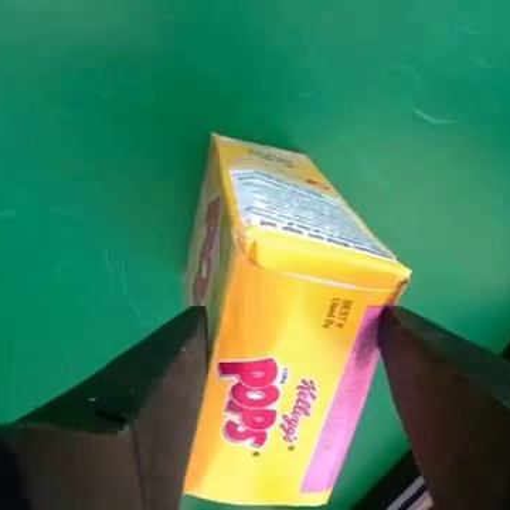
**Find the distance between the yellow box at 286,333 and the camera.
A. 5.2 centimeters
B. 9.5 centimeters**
B

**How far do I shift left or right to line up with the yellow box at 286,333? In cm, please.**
left 0.5 centimeters

